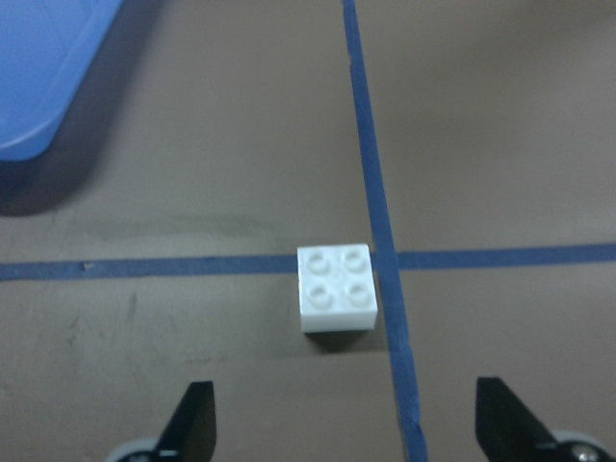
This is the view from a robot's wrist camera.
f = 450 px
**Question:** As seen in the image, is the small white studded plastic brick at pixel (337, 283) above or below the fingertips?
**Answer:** above

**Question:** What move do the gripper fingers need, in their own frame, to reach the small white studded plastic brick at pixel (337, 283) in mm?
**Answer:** left by 0 mm; up by 32 mm; forward by 31 mm

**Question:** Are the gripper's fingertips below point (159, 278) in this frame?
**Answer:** yes

